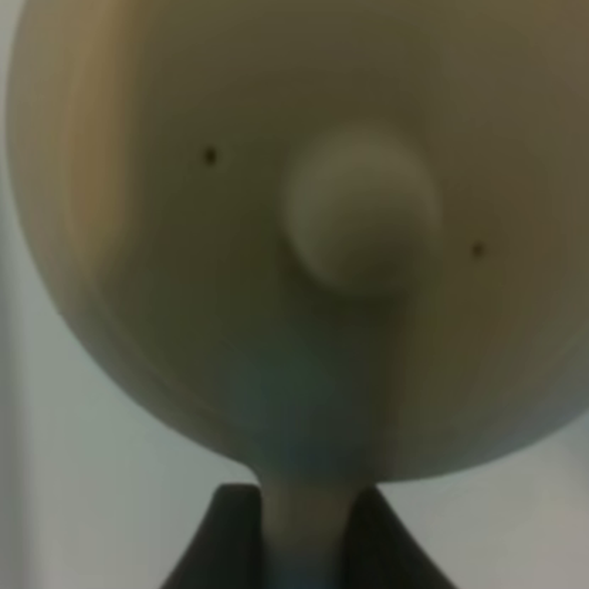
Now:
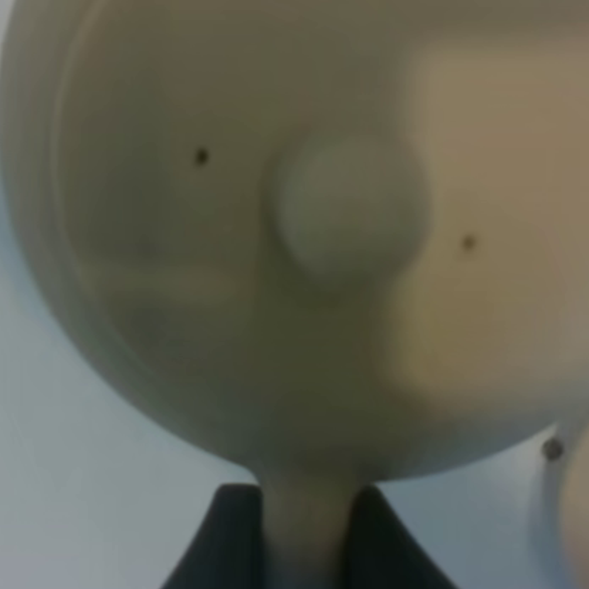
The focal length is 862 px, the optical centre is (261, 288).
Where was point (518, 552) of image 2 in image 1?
out of view
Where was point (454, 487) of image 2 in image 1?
out of view
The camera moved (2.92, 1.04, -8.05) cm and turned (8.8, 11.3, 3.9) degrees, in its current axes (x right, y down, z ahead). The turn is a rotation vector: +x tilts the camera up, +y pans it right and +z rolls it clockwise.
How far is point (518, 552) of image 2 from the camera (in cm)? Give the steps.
Match in image 1: out of view, so can't triangulate
Estimated depth ≈ 28.0 cm
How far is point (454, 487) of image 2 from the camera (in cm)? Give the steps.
Match in image 1: out of view, so can't triangulate
Estimated depth ≈ 28.2 cm
